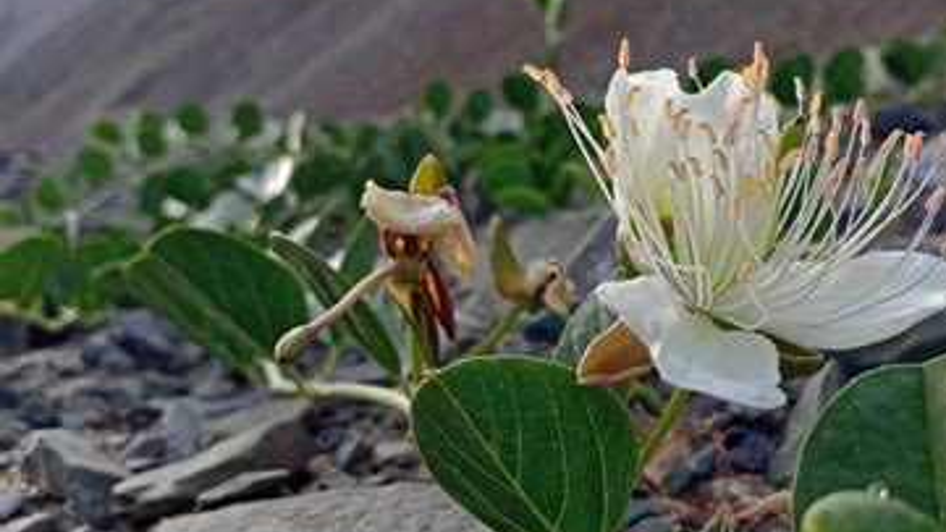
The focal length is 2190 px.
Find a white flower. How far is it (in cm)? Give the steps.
Location: (753, 229)
Edges: (533, 72), (931, 313)
Size in the image = sqrt((931 - 533)^2 + (313 - 72)^2) = 465 px
True size ≈ 7.2 cm
Depth = focal length * true size / size in the image = 2190 * 7.2 / 465 = 33.9 cm
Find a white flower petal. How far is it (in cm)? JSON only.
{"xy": [873, 300], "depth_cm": 33.8}
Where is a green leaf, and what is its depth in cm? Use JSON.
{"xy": [936, 480], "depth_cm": 28.9}
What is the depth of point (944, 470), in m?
0.29
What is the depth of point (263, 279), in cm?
44.4
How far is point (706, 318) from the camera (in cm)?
33.4
